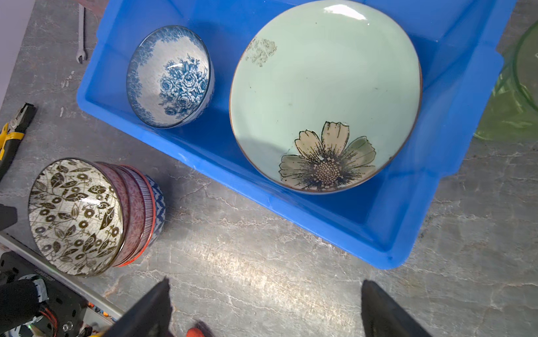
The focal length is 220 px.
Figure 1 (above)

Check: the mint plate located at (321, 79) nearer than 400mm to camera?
Yes.
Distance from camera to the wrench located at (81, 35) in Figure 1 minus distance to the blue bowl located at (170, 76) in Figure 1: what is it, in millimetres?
Roughly 86mm.
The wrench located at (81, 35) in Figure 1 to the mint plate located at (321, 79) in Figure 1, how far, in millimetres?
Roughly 442mm.
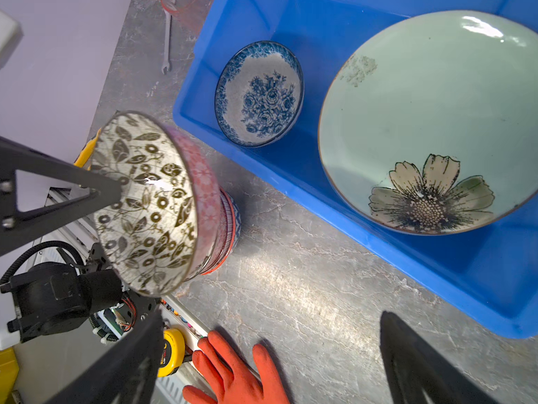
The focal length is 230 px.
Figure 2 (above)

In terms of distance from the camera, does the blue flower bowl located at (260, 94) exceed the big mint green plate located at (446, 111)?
Yes.
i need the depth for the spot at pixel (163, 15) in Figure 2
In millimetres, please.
Roughly 440mm.
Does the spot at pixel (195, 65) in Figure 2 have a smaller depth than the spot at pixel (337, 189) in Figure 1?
No.
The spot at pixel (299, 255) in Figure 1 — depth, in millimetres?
Roughly 273mm.
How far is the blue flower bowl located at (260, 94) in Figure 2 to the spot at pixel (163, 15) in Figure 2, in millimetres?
Roughly 305mm.
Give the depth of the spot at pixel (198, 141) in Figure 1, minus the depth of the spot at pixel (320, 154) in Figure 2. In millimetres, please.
58mm.
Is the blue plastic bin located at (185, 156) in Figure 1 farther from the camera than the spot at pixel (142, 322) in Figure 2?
Yes.
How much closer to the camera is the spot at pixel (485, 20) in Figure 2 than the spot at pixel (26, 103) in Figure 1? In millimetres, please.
199mm.
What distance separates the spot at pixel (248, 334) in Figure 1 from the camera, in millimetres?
Roughly 280mm.
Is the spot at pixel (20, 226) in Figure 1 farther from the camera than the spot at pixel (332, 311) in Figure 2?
Yes.
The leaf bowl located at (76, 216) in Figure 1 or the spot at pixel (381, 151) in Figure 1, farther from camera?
The leaf bowl located at (76, 216) in Figure 1.
